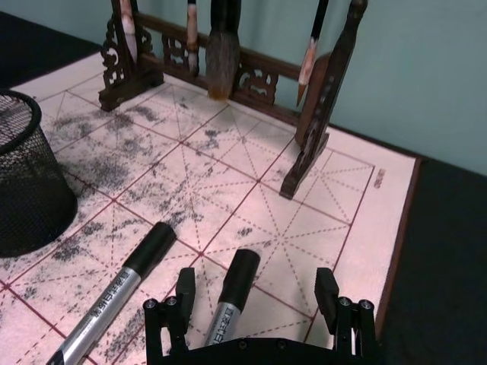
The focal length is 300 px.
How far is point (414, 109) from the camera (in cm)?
35.3
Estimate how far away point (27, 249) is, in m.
0.235
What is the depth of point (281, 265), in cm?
24.9
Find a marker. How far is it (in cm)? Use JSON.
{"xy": [156, 243], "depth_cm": 23.7}
